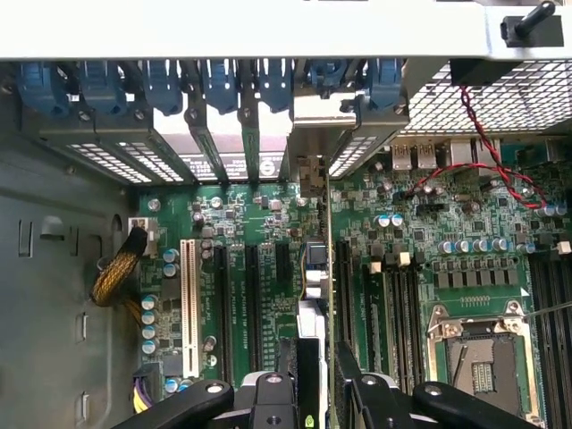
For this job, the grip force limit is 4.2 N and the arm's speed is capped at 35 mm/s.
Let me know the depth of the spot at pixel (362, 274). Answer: about 243 mm
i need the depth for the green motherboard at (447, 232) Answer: about 252 mm
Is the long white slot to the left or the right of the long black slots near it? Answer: To the left
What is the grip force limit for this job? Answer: The grip force limit is 4.2 N.
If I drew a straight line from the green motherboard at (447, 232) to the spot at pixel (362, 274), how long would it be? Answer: about 70 mm
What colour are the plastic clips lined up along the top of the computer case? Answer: The plastic clips are blue.
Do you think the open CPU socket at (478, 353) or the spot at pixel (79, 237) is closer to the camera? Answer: the spot at pixel (79, 237)
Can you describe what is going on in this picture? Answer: A camera looks down into an open computer case with a green circuit board, expansion slots and a metal-framed socket on the right. A row of blue clips runs along the top, and bundled wires sit at the left. Black gripper fingers reach in from the bottom, around a card standing upright in the middle.
